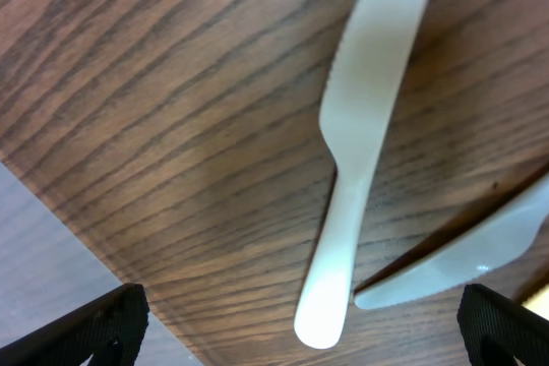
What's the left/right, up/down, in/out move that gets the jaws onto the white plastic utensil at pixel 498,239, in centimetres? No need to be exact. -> right: 7 / up: 0 / forward: 3
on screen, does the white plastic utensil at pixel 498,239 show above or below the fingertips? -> above
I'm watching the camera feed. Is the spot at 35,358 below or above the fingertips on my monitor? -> below
